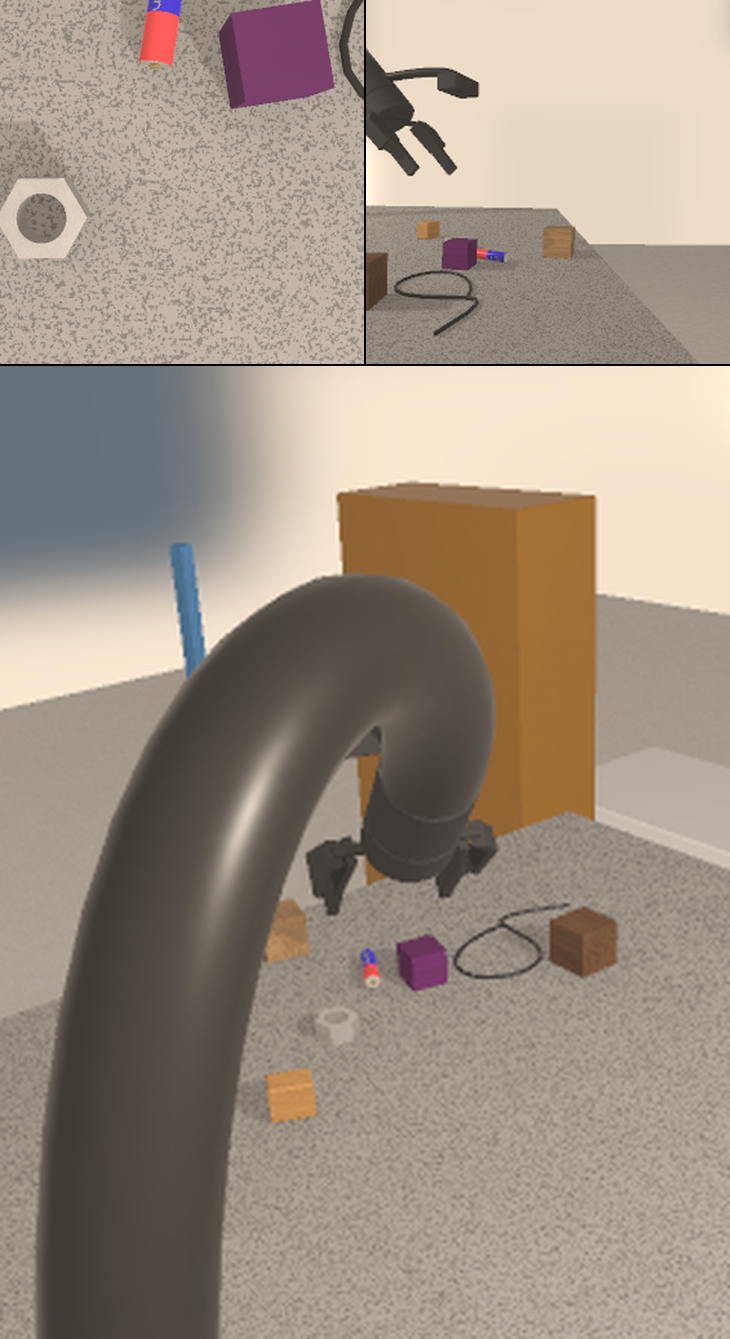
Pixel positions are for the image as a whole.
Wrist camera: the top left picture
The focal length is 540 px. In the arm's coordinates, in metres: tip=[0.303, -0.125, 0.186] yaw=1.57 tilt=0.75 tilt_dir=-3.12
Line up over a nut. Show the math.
Nut: at (21, 227)
Where the gripper would land if lowered vertically: (160, 230)
Gap right in the image ≈ -0.058 m
Gap up in the image ≈ 0.003 m
Image right, in the arm's axes = (cos(yaw), sin(yaw)) = (cos(1.57), sin(1.57)) = (0.001, 1.000)
Image up, in the arm's axes = (-sin(yaw), cos(yaw)) = (-1.000, 0.001)
Move = gap right * image right + gap up * image up = -0.058 * (0.001, 1.000) + 0.003 * (-1.000, 0.001) = (-0.003, -0.058) m
New position = tip + move = (0.303, -0.125) + (-0.003, -0.058) = (0.300, -0.183) m
Length of the move = sqrt((-0.003)^2 + (-0.058)^2) = 0.058 m
Lined up already (within 0.02 m)? 0.058 >= 0.02, so no
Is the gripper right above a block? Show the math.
Block: at (275, 54)
Where the gripper would land if lowered vertically: (160, 230)
Gap right in the image ≈ 0.041 m
Gap up in the image ≈ 0.071 m
Image right, in the arm's axes = (cos(yaw), sin(yaw)) = (cos(1.57), sin(1.57)) = (0.001, 1.000)
Image up, in the arm's axes = (-sin(yaw), cos(yaw)) = (-1.000, 0.001)
Move = gap right * image right + gap up * image up = 0.041 * (0.001, 1.000) + 0.071 * (-1.000, 0.001) = (-0.071, 0.041) m
New position = tip + move = (0.303, -0.125) + (-0.071, 0.041) = (0.232, -0.084) m
Length of the move = sqrt((-0.071)^2 + 0.041^2) = 0.082 m
Lined up (within 0.02 m)? 0.082 >= 0.02, so no
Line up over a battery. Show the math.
Battery: at (164, 6)
Where the gripper would land if lowered vertically: (160, 230)
Gap right in the image ≈ 0.000 m
Gap up in the image ≈ 0.095 m
Image right, in the arm's axes = (cos(yaw), sin(yaw)) = (cos(1.57), sin(1.57)) = (0.001, 1.000)
Image up, in the arm's axes = (-sin(yaw), cos(yaw)) = (-1.000, 0.001)
Move = gap right * image right + gap up * image up = 0.000 * (0.001, 1.000) + 0.095 * (-1.000, 0.001) = (-0.095, 0.000) m
New position = tip + move = (0.303, -0.125) + (-0.095, 0.000) = (0.208, -0.125) m
Length of the move = sqrt((-0.095)^2 + 0.000^2) = 0.095 m
Lined up already (within 0.02 m)? 0.095 >= 0.02, so no
